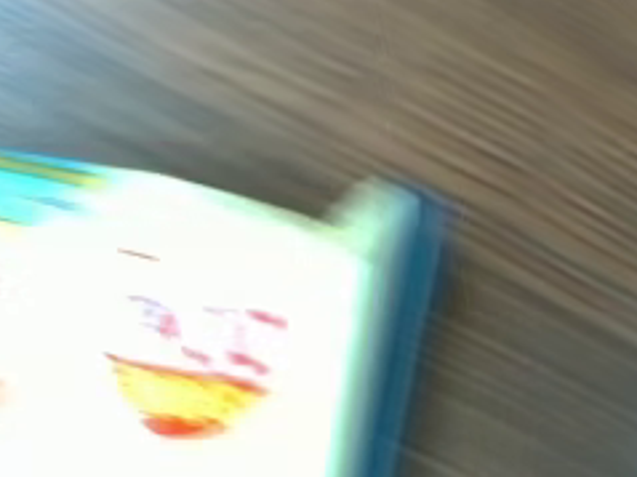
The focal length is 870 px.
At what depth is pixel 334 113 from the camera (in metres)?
0.20

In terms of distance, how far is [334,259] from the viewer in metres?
0.20

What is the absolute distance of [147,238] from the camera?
0.20 m

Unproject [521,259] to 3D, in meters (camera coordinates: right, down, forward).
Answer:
(0.047, 0.005, 0.198)

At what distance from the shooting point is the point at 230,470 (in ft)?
0.64

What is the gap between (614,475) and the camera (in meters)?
0.20

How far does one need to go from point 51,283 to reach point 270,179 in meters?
0.05

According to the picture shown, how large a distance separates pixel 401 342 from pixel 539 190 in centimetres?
4.7

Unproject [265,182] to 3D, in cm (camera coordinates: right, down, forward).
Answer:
(-1.1, -1.2, 19.6)

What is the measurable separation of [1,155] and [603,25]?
0.456ft

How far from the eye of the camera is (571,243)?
0.650 feet

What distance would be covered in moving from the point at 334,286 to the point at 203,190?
36 mm

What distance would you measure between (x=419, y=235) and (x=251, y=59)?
54mm

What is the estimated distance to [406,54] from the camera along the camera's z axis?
0.649 ft

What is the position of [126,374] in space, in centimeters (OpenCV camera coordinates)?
(-4.2, 3.0, 19.4)

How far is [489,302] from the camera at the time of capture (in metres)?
0.20

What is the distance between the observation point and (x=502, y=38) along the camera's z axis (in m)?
0.20

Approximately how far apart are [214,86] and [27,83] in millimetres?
40
